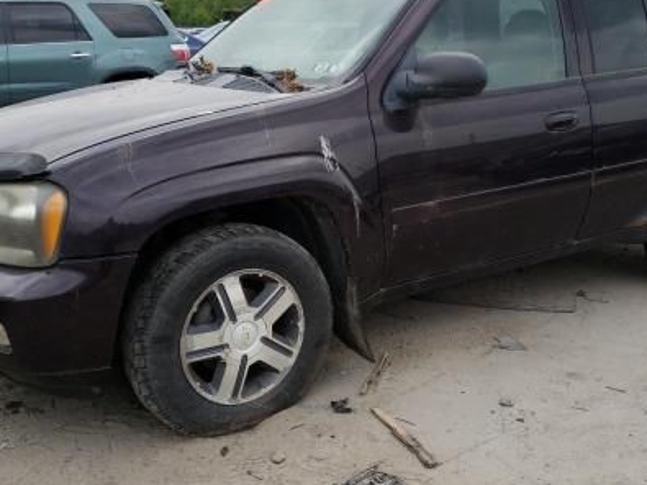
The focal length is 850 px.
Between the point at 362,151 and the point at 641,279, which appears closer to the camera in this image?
the point at 362,151

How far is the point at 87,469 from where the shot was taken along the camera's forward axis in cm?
302

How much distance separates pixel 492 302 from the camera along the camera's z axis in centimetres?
456

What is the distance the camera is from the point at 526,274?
5006mm

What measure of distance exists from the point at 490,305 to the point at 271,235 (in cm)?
178

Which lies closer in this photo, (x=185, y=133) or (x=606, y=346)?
(x=185, y=133)

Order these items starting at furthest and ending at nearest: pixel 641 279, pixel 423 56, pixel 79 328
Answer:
pixel 641 279 → pixel 423 56 → pixel 79 328

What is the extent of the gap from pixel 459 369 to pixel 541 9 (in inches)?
67.0

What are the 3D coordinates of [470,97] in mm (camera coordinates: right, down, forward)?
(626, -615, 3583)

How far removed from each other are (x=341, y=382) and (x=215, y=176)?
3.82ft

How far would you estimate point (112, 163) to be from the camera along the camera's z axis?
2.82 meters

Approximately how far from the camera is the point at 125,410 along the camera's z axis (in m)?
3.43

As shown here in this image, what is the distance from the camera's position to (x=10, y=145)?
2.99m

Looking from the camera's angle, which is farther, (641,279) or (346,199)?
(641,279)

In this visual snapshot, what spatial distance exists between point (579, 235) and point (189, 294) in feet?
6.96

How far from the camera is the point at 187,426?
122 inches

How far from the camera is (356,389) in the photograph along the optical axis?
141 inches

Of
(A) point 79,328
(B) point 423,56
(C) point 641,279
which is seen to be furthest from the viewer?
(C) point 641,279

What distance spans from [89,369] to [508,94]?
6.84 ft

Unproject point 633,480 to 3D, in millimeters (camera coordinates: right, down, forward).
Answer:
(1049, 807, 2886)

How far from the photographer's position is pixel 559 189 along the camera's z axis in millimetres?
3899

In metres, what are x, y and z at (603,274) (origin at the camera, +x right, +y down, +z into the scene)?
(1.67, 0.19, 5.04)

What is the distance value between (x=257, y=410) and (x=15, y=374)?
871mm
